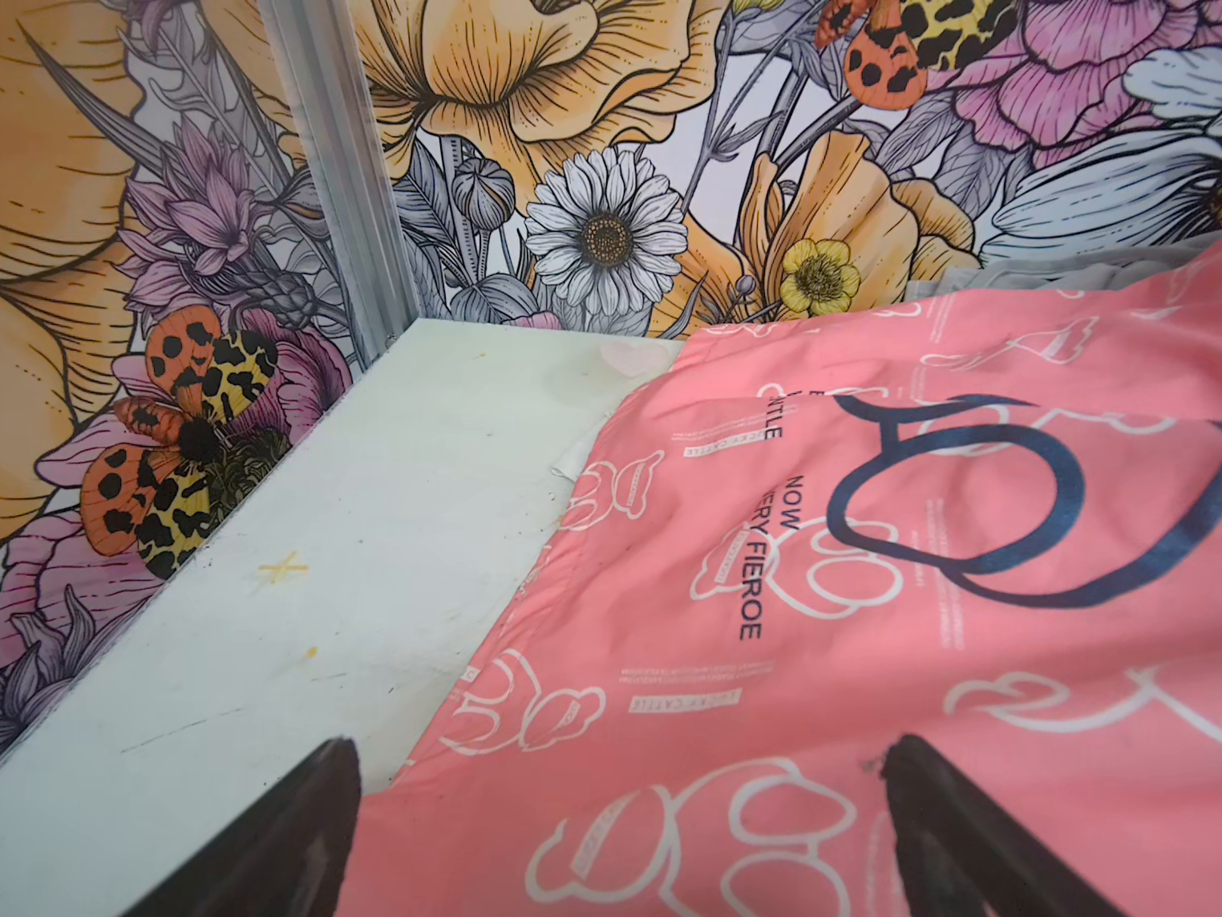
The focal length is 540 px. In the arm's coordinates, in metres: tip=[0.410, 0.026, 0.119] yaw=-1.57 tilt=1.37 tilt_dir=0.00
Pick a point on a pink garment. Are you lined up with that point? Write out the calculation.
Pink garment: pixel (1106, 593)
Spot straight below the gripper: (620, 839)
Offset right in the picture ≈ 0.121 m
Offset up in the picture ≈ 0.043 m
Picture right, in the arm's axes = (cos(yaw), sin(yaw)) = (cos(-1.57), sin(-1.57)) = (0.001, -1.000)
Picture up, in the arm's axes = (-sin(yaw), cos(yaw)) = (1.000, 0.001)
Move = offset right × picture right + offset up × picture up = 0.121 × (0.001, -1.000) + 0.043 × (1.000, 0.001) = (0.043, -0.121) m
Target = tip + move = (0.410, 0.026) + (0.043, -0.121) = (0.453, -0.095) m
Length of the move = √(0.043² + (-0.121)²) = 0.128 m
Lined up (within 0.02 m)? 0.128 ≥ 0.02, so no
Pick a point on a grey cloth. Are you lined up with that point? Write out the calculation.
Grey cloth: pixel (1111, 269)
Spot straight below the gripper: (620, 839)
Offset right in the picture ≈ 0.275 m
Offset up in the picture ≈ 0.254 m
Picture right, in the arm's axes = (cos(yaw), sin(yaw)) = (cos(-1.57), sin(-1.57)) = (0.001, -1.000)
Picture up, in the arm's axes = (-sin(yaw), cos(yaw)) = (1.000, 0.001)
Move = offset right × picture right + offset up × picture up = 0.275 × (0.001, -1.000) + 0.254 × (1.000, 0.001) = (0.254, -0.275) m
Target = tip + move = (0.410, 0.026) + (0.254, -0.275) = (0.664, -0.249) m
Length of the move = √(0.254² + (-0.275)²) = 0.374 m
Lined up (within 0.02 m)? 0.374 ≥ 0.02, so no
